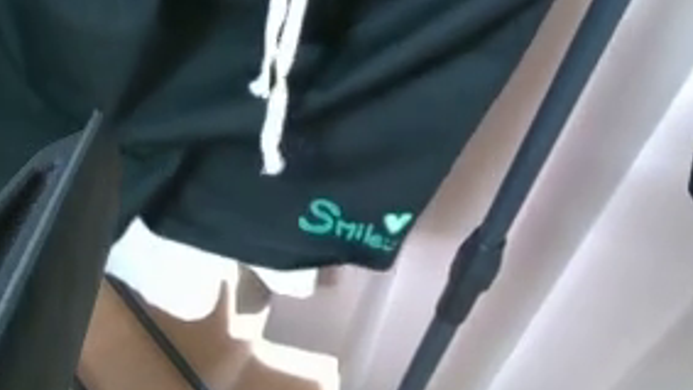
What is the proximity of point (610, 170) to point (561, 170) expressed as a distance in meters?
0.058

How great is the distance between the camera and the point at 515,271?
38.53 inches

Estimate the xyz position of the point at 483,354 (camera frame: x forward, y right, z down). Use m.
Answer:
(1.115, 0.194, 0.225)

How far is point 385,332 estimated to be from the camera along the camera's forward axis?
4.234 feet

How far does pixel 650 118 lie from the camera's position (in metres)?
0.753

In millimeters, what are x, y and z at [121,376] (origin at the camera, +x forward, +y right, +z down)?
(1326, -375, 304)

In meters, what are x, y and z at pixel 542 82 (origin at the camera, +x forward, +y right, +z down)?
(0.839, 0.209, -0.119)

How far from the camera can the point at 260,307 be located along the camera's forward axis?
1482mm

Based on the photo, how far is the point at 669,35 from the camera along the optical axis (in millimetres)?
699

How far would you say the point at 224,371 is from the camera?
4.534ft

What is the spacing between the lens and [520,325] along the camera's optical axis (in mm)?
1034

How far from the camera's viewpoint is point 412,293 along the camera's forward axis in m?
1.188

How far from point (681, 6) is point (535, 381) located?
564 mm

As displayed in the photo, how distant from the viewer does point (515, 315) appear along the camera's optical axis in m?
1.029
